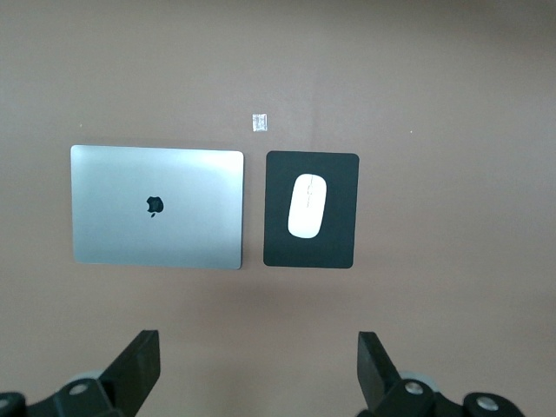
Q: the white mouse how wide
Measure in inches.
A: approx. 2.3 inches
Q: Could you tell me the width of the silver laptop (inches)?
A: approx. 8.2 inches
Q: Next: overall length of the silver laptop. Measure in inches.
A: approx. 12.0 inches
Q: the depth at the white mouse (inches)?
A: approx. 23.6 inches
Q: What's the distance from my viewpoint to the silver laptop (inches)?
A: approx. 23.4 inches
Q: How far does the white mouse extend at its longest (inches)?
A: approx. 4.5 inches
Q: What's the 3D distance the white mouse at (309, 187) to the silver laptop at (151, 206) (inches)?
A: approx. 11.1 inches
